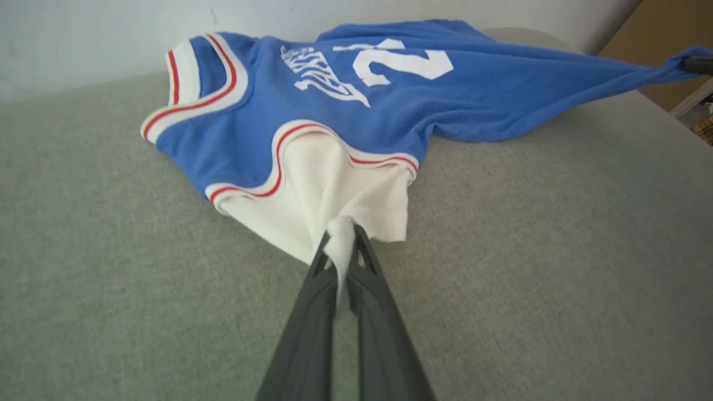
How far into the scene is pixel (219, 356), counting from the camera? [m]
0.13 m
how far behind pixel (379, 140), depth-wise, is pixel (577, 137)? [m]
0.05 m
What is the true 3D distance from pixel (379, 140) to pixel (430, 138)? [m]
0.05 m
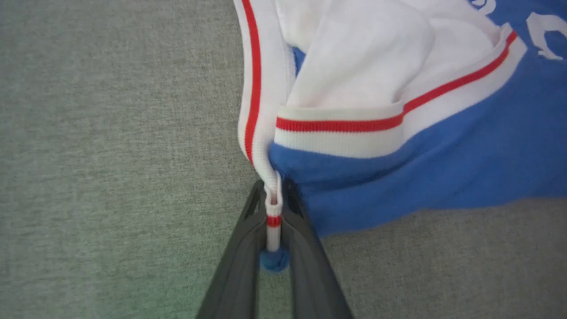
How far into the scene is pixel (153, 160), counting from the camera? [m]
0.10 m
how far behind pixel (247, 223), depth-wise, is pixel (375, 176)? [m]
0.02 m
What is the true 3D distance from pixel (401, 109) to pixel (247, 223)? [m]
0.08 m
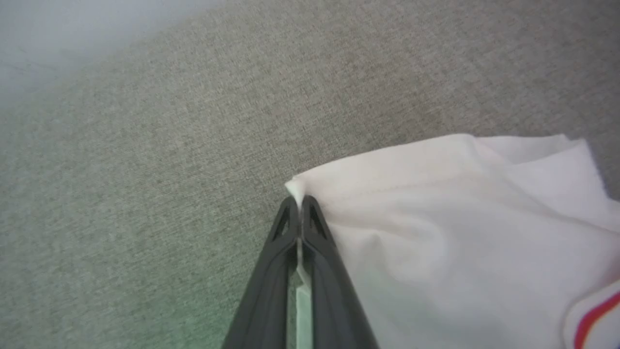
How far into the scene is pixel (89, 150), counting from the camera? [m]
0.13 m
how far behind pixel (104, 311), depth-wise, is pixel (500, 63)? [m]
0.02 m
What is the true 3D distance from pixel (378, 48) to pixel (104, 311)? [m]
0.18 m
